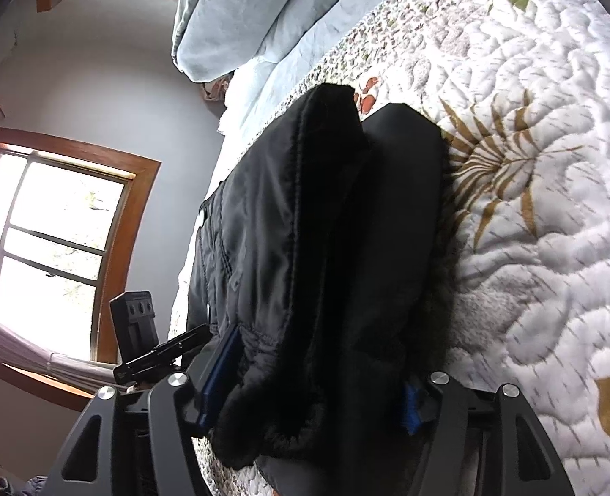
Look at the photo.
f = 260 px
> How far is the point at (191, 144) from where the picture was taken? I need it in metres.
1.743 m
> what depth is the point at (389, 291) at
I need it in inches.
3.4 in
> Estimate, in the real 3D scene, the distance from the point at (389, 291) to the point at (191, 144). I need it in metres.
2.053 m
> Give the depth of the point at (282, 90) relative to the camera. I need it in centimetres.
54.2 cm
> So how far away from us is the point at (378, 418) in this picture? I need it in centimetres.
7.3 cm
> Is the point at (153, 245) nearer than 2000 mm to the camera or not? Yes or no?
yes
